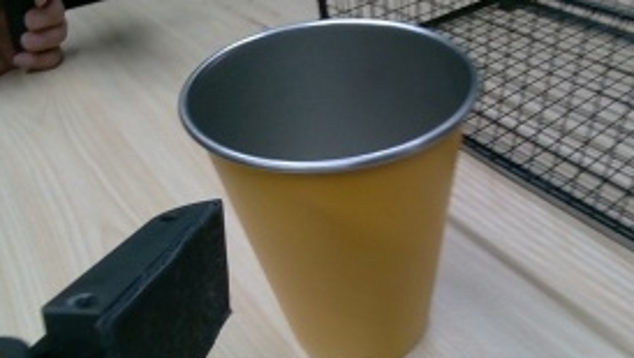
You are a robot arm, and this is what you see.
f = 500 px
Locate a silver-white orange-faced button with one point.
no silver-white orange-faced button in view

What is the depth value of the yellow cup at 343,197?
124 mm

